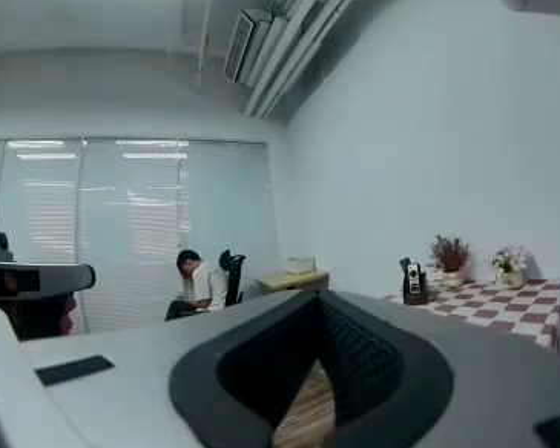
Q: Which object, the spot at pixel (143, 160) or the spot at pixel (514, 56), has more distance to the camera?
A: That's the spot at pixel (143, 160).
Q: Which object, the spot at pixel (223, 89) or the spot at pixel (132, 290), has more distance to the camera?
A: That's the spot at pixel (223, 89).
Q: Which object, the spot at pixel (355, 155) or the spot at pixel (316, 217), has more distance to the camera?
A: That's the spot at pixel (316, 217).
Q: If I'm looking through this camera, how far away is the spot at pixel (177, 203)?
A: Estimated at 8.2 ft.
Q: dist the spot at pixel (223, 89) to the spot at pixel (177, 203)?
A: About 5.1 ft, straight-line.
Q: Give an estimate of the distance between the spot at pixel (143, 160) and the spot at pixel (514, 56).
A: That's roughly 10.3 ft.
